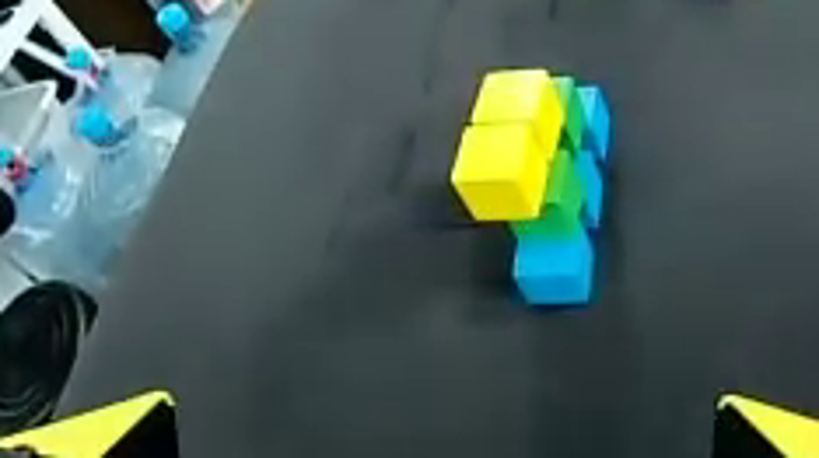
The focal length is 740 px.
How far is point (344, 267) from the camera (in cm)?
42.0
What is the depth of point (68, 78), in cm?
166.0
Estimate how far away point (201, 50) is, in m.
1.425
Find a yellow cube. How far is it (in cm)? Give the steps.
Position in the image: (502, 166)
Edge pixels: (453, 171), (547, 171)
Apparent size = 547 - 453 = 94 px
Physical size ≈ 4.0 cm
Depth = focal length × physical size / apparent size = 740 × 4.0 / 94 = 31.5 cm
